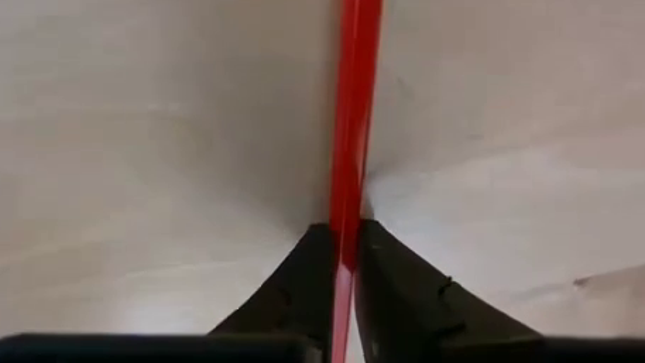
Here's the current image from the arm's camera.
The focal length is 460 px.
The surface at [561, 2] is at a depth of 9 cm.
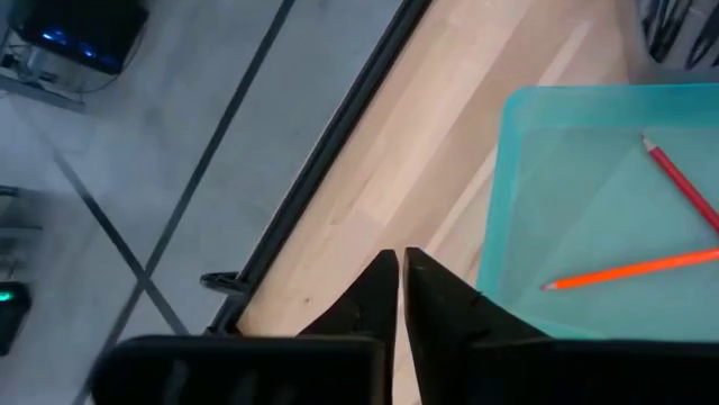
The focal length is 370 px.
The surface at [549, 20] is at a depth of 34 cm.
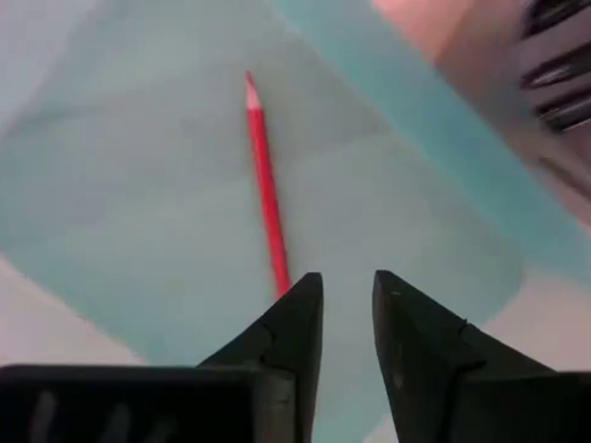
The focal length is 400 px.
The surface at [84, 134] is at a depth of 18 cm.
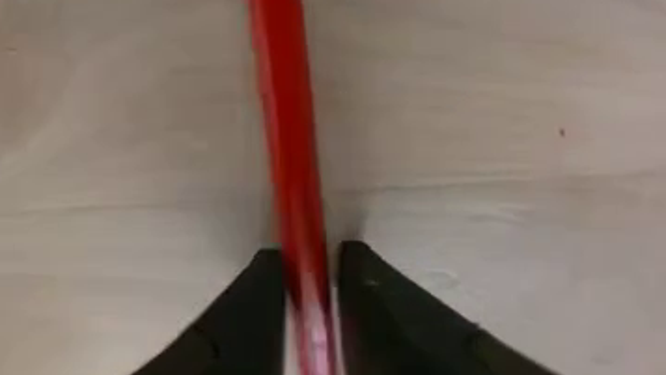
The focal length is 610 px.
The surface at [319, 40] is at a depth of 8 cm.
